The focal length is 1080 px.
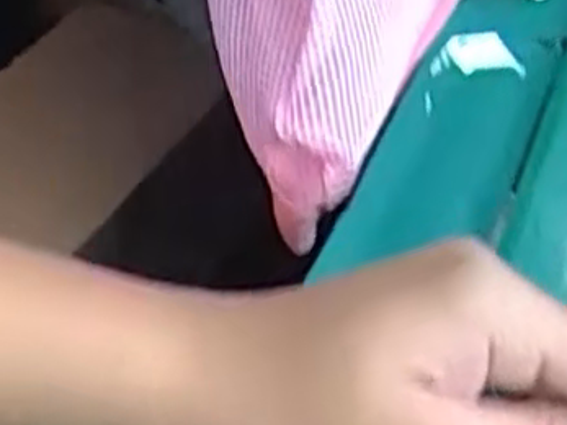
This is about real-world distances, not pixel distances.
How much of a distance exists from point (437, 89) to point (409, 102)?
0.047 feet

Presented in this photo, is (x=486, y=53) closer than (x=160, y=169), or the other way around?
(x=486, y=53)

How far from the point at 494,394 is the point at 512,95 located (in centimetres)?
19.4

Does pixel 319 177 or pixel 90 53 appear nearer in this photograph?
pixel 319 177

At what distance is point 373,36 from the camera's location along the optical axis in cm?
43.7

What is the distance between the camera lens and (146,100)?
0.850 metres

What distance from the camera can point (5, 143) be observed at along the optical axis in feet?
2.846

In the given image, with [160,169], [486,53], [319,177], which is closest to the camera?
[319,177]

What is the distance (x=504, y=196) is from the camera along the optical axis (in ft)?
1.378

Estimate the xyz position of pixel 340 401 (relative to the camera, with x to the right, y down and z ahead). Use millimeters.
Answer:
(13, 45, 263)

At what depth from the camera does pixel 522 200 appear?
420 mm

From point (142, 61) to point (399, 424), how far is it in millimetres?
653

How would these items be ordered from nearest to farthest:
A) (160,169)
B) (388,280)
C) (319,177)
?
(388,280) → (319,177) → (160,169)

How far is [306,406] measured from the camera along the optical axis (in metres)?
0.263

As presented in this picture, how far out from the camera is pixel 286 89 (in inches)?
16.58

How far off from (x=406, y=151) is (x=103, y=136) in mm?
483

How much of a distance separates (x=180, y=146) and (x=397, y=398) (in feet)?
1.984

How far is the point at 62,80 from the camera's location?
2.931 feet

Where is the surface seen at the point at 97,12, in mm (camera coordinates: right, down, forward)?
(-171, -184, 968)

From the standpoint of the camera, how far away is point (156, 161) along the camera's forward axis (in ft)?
2.850

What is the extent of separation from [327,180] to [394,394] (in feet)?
0.512

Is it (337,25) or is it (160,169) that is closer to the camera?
(337,25)

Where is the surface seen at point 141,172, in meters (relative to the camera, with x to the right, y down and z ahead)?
(-0.117, -0.033, 0.874)
